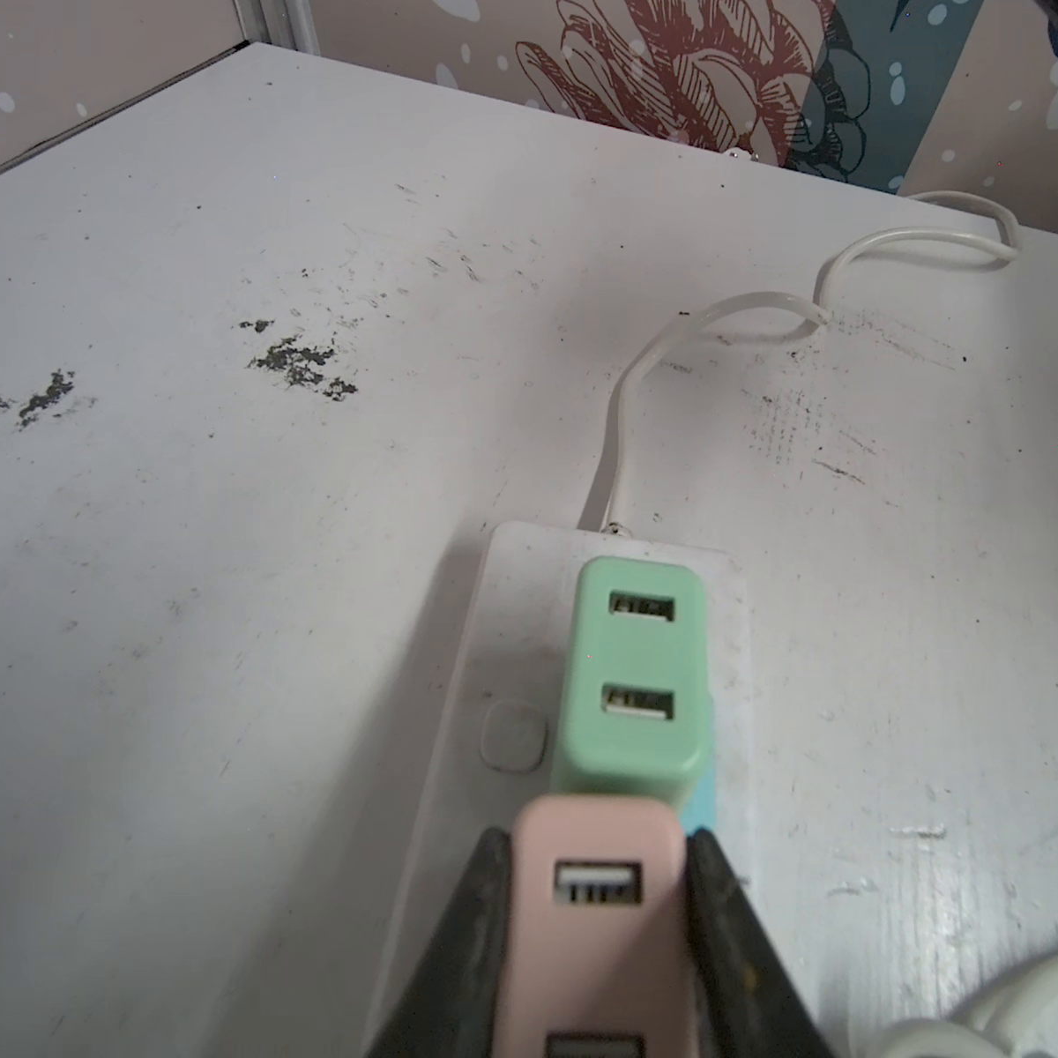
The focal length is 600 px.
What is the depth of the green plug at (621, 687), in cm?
10.1
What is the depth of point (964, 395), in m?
0.28
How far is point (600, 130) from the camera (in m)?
0.41
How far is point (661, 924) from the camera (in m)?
0.08
